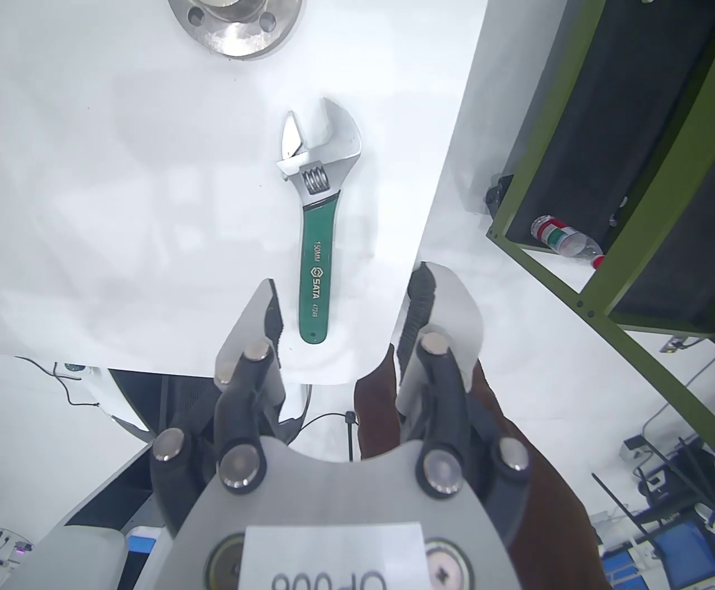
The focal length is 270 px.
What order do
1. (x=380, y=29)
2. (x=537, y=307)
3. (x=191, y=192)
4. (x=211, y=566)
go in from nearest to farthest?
1. (x=211, y=566)
2. (x=380, y=29)
3. (x=191, y=192)
4. (x=537, y=307)

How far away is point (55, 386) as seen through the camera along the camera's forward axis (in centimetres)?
112.8

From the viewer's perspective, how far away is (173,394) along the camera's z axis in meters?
0.682

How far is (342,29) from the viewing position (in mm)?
110

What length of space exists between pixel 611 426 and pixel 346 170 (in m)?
2.305

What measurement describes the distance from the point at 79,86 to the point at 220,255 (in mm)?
107

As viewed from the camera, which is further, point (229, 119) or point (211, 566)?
point (229, 119)

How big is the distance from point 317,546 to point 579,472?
9.093 ft

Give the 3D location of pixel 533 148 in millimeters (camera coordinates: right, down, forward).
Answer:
(431, -309, 584)

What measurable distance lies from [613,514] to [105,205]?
14.397 ft

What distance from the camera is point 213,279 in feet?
0.595

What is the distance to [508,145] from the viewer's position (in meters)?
0.683

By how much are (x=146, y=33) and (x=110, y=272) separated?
144mm

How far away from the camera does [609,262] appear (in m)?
0.394

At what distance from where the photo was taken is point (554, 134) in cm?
55.3

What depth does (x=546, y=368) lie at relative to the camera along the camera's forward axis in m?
1.152

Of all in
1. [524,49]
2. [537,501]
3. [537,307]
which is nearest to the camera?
[537,501]

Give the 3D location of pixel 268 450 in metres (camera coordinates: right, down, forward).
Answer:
(-0.018, 0.039, 0.062)

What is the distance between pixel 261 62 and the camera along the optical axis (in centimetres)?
11.7

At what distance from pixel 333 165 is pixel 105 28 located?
0.119 metres

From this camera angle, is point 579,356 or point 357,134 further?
point 579,356

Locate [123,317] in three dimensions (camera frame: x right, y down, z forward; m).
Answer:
(-0.169, 0.025, 0.199)

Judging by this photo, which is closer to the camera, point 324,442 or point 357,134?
point 357,134
